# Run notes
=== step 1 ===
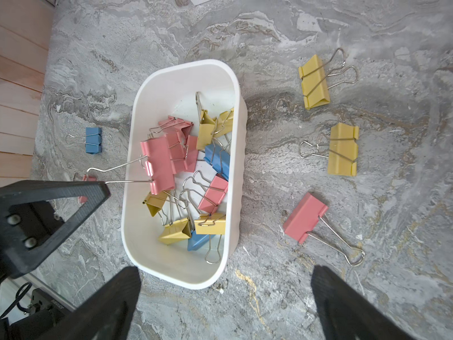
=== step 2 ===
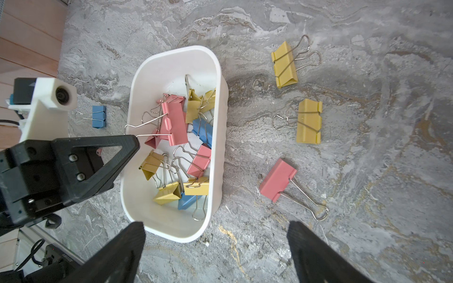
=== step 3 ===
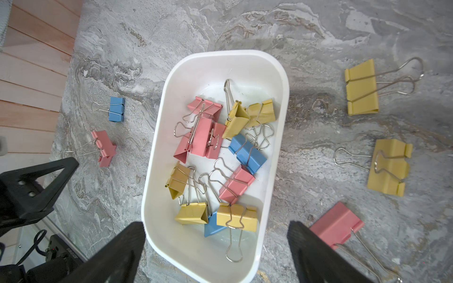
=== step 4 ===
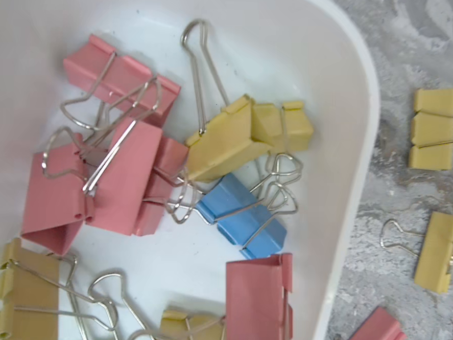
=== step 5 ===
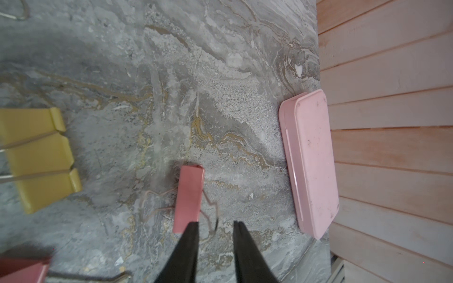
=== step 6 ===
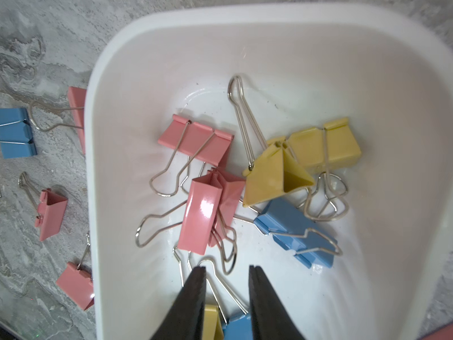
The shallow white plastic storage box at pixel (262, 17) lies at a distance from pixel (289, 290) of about 171 mm.
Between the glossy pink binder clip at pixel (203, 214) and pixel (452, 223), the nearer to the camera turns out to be pixel (452, 223).
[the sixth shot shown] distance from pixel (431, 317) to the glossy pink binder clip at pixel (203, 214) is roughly 167 mm
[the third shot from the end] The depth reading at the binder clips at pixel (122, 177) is 175 mm.
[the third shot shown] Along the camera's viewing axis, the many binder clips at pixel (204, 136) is 223 mm out.
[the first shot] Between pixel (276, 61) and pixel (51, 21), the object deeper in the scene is pixel (51, 21).
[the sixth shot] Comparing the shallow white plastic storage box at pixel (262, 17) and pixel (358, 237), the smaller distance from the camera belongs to the shallow white plastic storage box at pixel (262, 17).
